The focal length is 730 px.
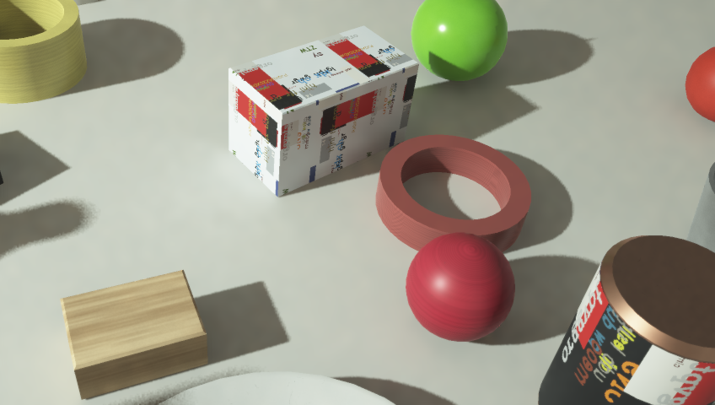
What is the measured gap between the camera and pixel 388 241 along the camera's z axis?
483 mm

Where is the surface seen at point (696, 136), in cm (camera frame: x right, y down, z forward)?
(28.8, -5.6, 61.8)

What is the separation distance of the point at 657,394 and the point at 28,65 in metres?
0.46

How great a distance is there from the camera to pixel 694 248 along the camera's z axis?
1.135ft

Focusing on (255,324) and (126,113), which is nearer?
(255,324)

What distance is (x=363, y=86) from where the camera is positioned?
19.38 inches

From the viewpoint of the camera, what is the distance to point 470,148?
0.53 m

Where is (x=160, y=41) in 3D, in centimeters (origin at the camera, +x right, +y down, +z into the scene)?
(-17.1, -13.9, 63.2)

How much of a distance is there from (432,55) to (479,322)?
28.1 centimetres

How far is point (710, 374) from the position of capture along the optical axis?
30.7 cm

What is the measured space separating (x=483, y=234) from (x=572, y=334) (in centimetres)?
11.6

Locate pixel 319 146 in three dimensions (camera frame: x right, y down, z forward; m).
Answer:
(-0.026, -0.038, 0.499)

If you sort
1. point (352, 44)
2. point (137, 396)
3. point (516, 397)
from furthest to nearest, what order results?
point (352, 44) > point (516, 397) > point (137, 396)

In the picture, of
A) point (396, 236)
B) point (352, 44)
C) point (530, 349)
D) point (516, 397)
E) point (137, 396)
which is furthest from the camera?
point (352, 44)

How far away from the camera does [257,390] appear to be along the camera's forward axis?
1.194 feet

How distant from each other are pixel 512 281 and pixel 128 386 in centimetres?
21.3

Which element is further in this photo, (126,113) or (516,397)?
(126,113)

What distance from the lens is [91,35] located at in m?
0.63

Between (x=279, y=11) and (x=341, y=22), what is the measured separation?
0.06 metres

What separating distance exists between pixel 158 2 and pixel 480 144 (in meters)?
0.35

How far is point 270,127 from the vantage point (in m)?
0.47

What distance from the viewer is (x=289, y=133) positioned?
470 mm

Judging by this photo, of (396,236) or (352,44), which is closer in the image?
(396,236)
